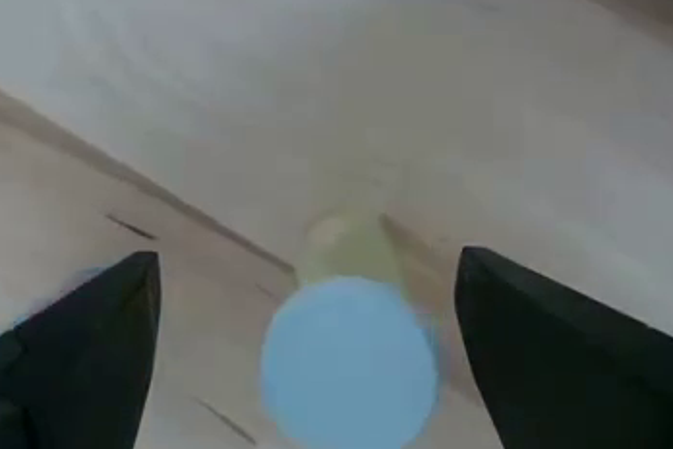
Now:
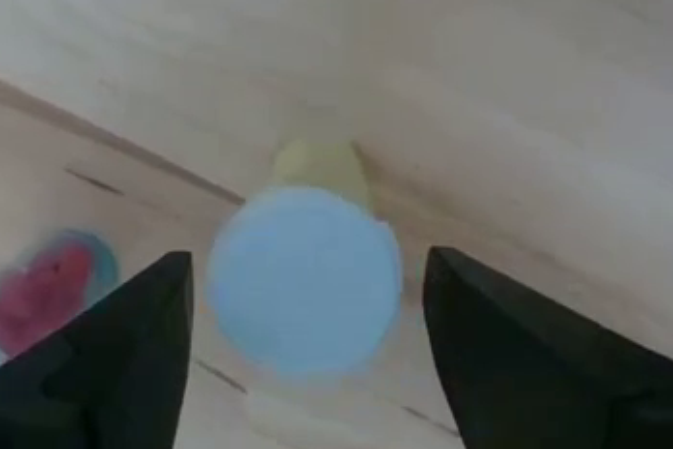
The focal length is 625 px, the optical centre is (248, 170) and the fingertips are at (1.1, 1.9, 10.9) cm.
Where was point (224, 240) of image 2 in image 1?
[280, 315]
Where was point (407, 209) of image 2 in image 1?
[430, 281]
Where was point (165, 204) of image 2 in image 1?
[200, 256]
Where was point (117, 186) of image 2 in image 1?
[152, 233]
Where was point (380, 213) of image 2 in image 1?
[410, 290]
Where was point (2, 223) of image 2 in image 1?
[37, 261]
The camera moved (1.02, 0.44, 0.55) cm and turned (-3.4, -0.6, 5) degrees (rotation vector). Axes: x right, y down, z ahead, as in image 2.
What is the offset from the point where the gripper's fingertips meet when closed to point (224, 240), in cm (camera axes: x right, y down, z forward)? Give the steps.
In image 1: (280, 315)
Lens distortion: small
Corrected for the turn = (280, 315) rotated by (3.4, 0.6, -5) degrees = (297, 273)
Disparity in x = 297 - 224 = 73 px
Pixels from centre = 297 - 248 = 49 px
Depth = (focal length × move right - pixels from centre × move ahead) / disparity = (625 × 1.02 - 49 × 0.55) / 73 = (637.5 - 26.95) / 73 = 610.55 / 73 = 8.4 cm
Right of the camera = (x - centre x) × depth / focal length = (224 - 248) × 8.4 / 625 = -0.3 cm
Down from the camera = (y - centre y) × depth / focal length = (240 - 170) × 8.4 / 625 = 0.9 cm
From the fingertips = (right, down, depth) - fingertips = (-0.3, 0.9, 8.4) - (1.1, 1.9, 10.9) = (-1.4, -1.0, -2.5) cm
Between the fingers? maybe
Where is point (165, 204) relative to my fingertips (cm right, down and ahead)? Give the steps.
In image 1: (200, 256)
Lens distortion: small
Corrected for the turn = (200, 256) rotated by (3.4, 0.6, -5) degrees = (213, 222)
Disparity in x = 213 - 165 = 48 px
Pixels from centre = 213 - 248 = -35 px
Depth = (focal length × move right - pixels from centre × move ahead) / disparity = (625 × 1.02 - (-35) × 0.55) / 48 = (637.5 - (-19.25)) / 48 = 656.75 / 48 = 13.7 cm
Right of the camera = (x - centre x) × depth / focal length = (165 - 248) × 13.7 / 625 = -1.8 cm
Down from the camera = (y - centre y) × depth / focal length = (204 - 170) × 13.7 / 625 = 0.7 cm
From the fingertips = (right, down, depth) - fingertips = (-1.8, 0.7, 13.7) - (1.1, 1.9, 10.9) = (-2.9, -1.2, 2.8) cm
Between the fingers? no
